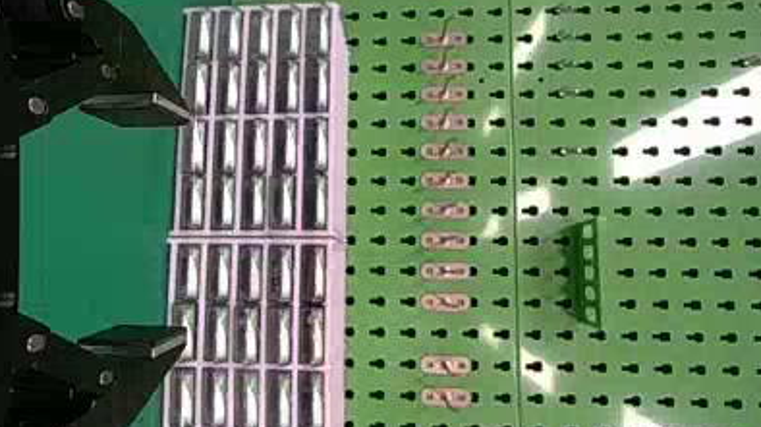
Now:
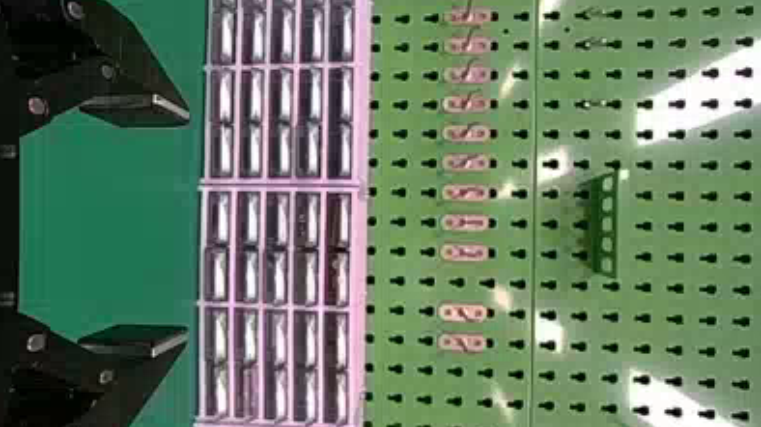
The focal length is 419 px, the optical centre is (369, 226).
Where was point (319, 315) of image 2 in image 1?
[293, 375]
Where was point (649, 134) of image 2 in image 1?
[626, 180]
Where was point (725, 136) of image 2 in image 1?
[698, 182]
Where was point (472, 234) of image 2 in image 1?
[453, 283]
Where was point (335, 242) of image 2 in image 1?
[309, 297]
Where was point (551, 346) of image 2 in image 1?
[538, 400]
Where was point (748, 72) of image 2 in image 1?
[716, 121]
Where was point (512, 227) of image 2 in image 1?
[494, 275]
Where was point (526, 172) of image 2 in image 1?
[506, 219]
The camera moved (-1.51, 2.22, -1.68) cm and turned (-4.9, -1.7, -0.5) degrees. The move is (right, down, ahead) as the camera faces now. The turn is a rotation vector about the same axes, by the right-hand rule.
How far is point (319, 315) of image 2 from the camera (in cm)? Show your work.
Same point in image 1: (293, 375)
Lens distortion: small
Corrected for the turn = (293, 375) rotated by (4.9, 1.7, 0.5) degrees = (306, 335)
Parallax in y = 335 - 315 = 20 px
Pixels from centre = 335 - 226 = 109 px
Depth = (focal length * move down - pixels from centre * move ahead) / parallax = (419 * 2.22 - 109 * (-1.68)) / 20 = (930.18 - (-183.12)) / 20 = 1113.3 / 20 = 55.7 cm
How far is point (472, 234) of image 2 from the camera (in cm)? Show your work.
Same point in image 1: (453, 283)
Lens distortion: small
Corrected for the turn = (453, 283) rotated by (4.9, 1.7, 0.5) degrees = (465, 248)
Parallax in y = 248 - 234 = 14 px
Pixels from centre = 248 - 226 = 22 px
Depth = (focal length * move down - pixels from centre * move ahead) / parallax = (419 * 2.22 - 22 * (-1.68)) / 14 = (930.18 - (-36.96)) / 14 = 967.14 / 14 = 69.1 cm
